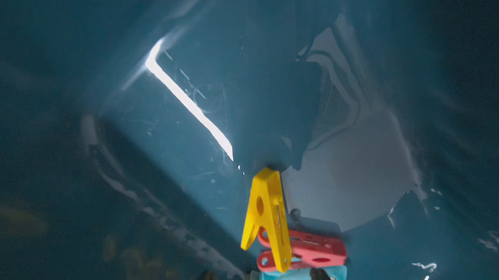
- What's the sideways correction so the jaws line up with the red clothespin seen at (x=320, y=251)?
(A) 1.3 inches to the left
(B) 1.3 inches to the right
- (B)
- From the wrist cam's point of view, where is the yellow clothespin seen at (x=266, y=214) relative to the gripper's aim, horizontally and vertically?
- 0.0 inches to the left, 0.4 inches up.
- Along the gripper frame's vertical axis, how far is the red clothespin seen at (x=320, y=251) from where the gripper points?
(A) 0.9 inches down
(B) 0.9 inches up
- (A)
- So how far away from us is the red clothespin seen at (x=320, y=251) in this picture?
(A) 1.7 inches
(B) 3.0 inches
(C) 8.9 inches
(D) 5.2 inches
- (D)
